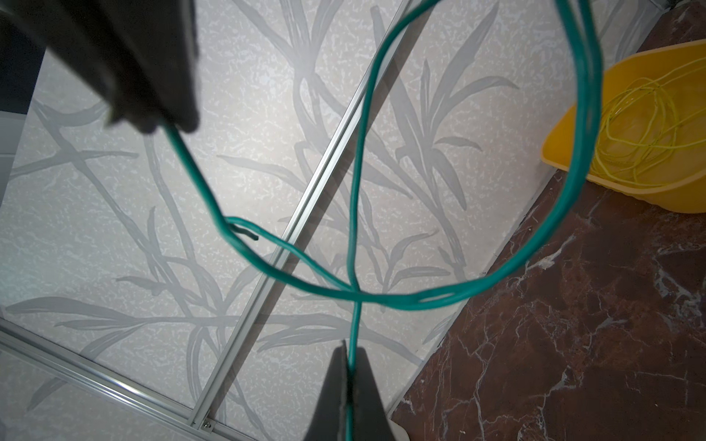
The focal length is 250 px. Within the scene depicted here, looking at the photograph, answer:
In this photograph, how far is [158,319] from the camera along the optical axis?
1.869 ft

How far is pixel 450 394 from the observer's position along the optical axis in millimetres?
441

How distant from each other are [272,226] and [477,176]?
44.3cm

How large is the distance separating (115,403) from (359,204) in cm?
70.1

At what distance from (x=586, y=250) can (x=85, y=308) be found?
3.188 feet

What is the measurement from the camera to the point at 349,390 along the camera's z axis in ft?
0.239

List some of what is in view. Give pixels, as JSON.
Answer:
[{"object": "cable", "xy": [357, 296]}]

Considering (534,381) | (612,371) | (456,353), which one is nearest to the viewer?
(612,371)

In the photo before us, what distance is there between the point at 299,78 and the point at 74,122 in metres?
0.455

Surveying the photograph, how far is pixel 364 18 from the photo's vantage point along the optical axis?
1.526 feet

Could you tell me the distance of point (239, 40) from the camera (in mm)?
471

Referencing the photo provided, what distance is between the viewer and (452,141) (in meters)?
0.506

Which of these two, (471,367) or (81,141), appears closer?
(471,367)

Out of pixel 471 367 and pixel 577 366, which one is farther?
pixel 471 367

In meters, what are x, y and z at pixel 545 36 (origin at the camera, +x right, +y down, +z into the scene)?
(0.368, -0.325, 0.471)

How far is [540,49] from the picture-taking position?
47.5 centimetres

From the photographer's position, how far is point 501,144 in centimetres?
50.6

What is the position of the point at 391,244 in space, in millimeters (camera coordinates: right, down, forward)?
(86, 50, 543)
